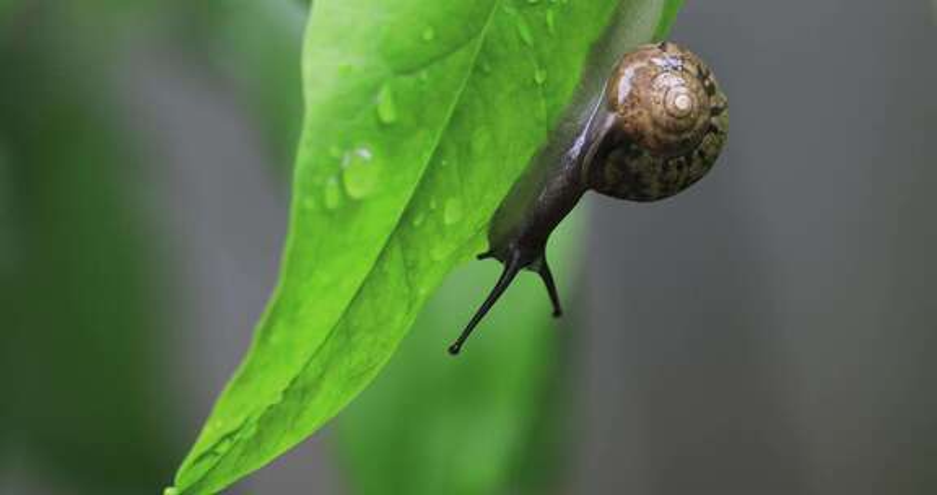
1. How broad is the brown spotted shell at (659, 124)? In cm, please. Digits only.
1.4
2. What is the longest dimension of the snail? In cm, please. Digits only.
3.4
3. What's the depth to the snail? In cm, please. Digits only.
15.4
